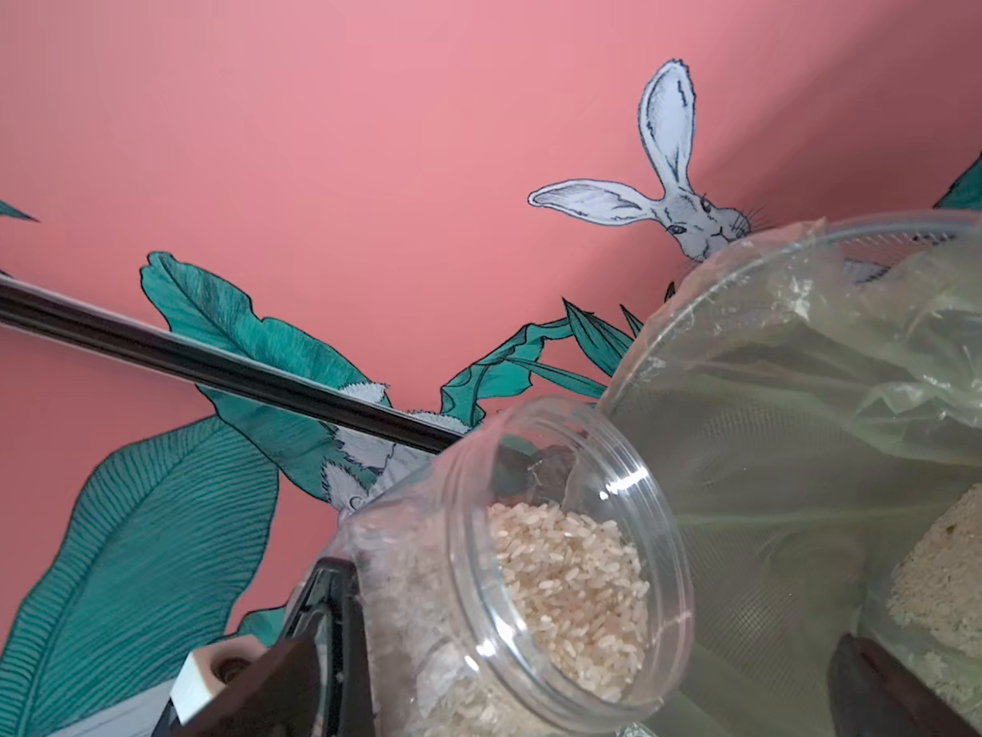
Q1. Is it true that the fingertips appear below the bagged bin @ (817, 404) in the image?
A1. Yes.

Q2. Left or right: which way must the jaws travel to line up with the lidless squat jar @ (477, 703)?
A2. For the lidless squat jar @ (477, 703), it's left.

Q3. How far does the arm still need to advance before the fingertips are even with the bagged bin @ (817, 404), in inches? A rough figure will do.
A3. Still 7 in.

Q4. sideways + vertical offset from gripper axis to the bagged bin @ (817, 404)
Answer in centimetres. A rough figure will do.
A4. Go 13 cm to the right and 6 cm down.

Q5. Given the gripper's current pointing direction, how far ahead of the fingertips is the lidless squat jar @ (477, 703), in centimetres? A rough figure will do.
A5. Approximately 3 cm.

